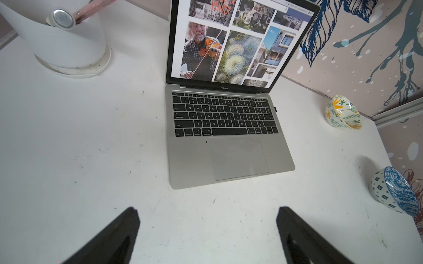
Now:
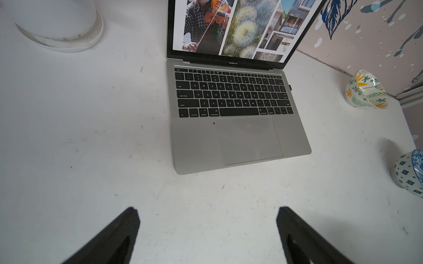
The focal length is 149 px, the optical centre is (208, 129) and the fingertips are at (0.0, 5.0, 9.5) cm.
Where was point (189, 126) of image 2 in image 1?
[184, 144]
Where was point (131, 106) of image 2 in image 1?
[132, 126]
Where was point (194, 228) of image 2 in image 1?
[186, 240]
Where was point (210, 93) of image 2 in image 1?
[204, 114]
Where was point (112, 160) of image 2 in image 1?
[113, 175]
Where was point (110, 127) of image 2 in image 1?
[112, 145]
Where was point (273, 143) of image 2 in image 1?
[260, 160]
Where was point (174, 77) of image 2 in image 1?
[172, 100]
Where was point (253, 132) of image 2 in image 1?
[242, 150]
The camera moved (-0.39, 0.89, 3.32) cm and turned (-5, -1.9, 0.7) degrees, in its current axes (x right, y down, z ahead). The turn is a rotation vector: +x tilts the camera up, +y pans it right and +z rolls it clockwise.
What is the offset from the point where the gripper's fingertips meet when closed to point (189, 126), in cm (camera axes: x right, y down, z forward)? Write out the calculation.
In image 1: (184, 144)
Lens distortion: small
Without the rotation = (184, 144) rotated by (5, 1.9, -0.7) degrees = (189, 131)
Disparity in y = 131 - 126 = 5 px, too small to triangulate
Depth by eye ~ 27.5 cm
Right of the camera = (x - centre x) * depth / focal length = (189 - 208) * 27.5 / 149 = -3.5 cm
Down from the camera = (y - centre y) * depth / focal length = (126 - 129) * 27.5 / 149 = -0.6 cm
Offset = (right, down, depth) - fingertips = (-3.5, -0.6, 27.5) - (0.0, 5.0, 9.5) = (-3.5, -5.6, 18.0) cm
Between the fingers? no
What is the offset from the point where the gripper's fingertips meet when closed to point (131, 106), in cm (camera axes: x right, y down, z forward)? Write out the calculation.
In image 1: (132, 126)
Lens distortion: small
Without the rotation = (132, 126) rotated by (5, 1.9, -0.7) degrees = (138, 114)
Disparity in y = 114 - 106 = 8 px, too small to triangulate
Depth by eye ~ 25.8 cm
Right of the camera ~ -13.4 cm
Down from the camera ~ -3.6 cm
Offset = (right, down, depth) - fingertips = (-13.4, -3.6, 25.8) - (0.0, 5.0, 9.5) = (-13.4, -8.6, 16.3) cm
Between the fingers? no
